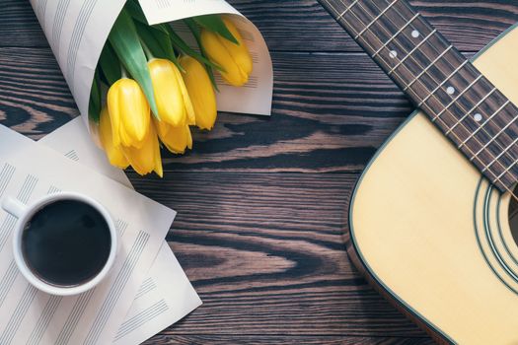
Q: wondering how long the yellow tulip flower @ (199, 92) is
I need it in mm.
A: 65
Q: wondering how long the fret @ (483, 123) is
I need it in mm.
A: 58
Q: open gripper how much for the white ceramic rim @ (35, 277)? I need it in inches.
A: 3.5
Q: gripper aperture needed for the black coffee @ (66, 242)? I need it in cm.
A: 7.9
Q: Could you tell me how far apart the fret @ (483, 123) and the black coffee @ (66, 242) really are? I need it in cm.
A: 37.6
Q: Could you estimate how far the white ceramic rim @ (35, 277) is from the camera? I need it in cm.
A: 82.1
